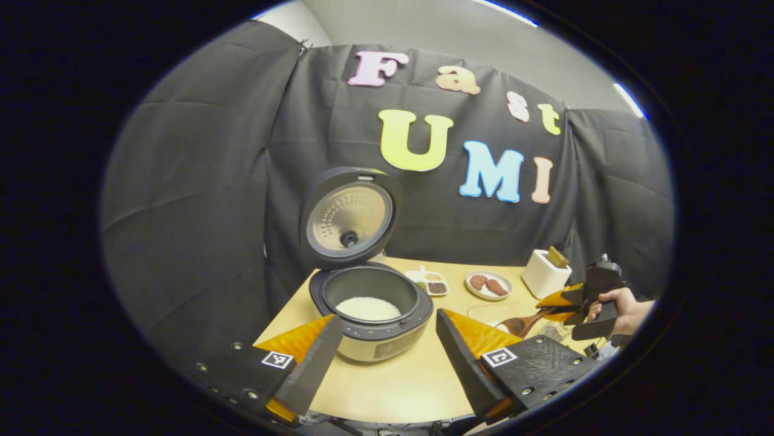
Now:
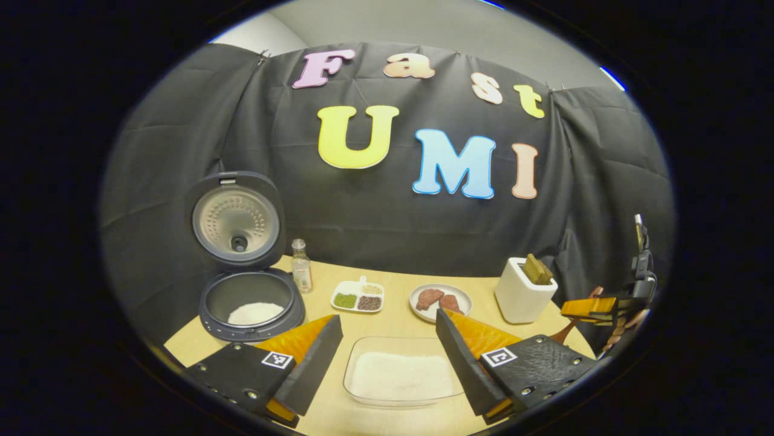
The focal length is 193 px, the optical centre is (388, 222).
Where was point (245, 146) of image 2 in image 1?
[296, 137]
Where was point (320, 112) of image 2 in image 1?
[382, 114]
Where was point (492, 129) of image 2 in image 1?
[520, 143]
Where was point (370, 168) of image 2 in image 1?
[428, 171]
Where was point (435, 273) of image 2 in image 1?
[473, 263]
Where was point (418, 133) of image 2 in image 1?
[466, 144]
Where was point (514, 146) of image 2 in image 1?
[535, 159]
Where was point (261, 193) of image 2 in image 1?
[387, 191]
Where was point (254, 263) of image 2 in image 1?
[355, 258]
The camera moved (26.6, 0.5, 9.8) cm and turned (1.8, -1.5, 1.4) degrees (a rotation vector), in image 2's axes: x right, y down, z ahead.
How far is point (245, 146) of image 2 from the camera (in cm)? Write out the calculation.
Match in image 1: (296, 137)
Lens distortion: too large to triangulate
Estimated depth ≈ 67.1 cm
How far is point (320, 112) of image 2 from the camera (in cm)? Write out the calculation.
Match in image 1: (382, 114)
Lens distortion: too large to triangulate
Estimated depth ≈ 67.4 cm
